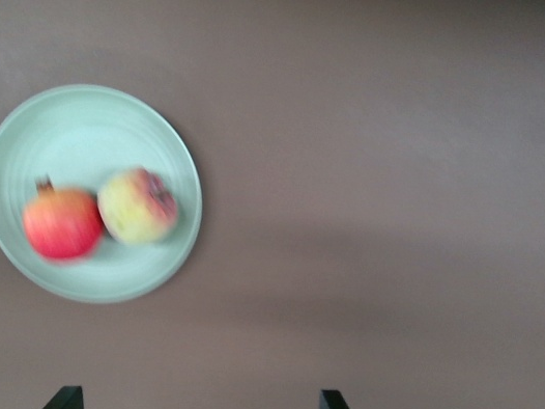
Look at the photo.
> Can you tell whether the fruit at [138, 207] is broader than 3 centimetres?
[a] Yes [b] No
a
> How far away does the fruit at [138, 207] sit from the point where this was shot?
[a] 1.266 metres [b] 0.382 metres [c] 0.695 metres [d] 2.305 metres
b
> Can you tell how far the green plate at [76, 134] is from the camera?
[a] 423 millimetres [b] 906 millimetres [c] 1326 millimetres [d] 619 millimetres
a
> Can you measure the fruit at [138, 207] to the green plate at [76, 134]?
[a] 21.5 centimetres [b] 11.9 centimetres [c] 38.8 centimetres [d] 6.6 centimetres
b
